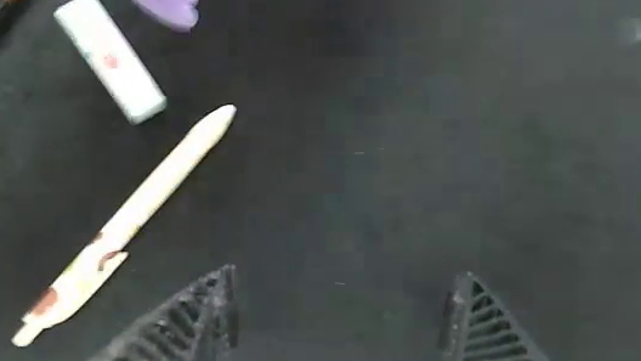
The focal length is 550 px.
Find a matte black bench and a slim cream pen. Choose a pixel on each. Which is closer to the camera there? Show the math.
Matte black bench: at (481, 103), depth: about 30.3 cm
Slim cream pen: at (130, 219), depth: about 25.5 cm
Compare the depths: 25.5 < 30.3
Answer: slim cream pen
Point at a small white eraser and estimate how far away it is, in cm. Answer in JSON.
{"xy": [107, 72], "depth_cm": 25.6}
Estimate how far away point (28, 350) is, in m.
0.244
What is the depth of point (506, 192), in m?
0.298
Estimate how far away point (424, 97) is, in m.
0.296
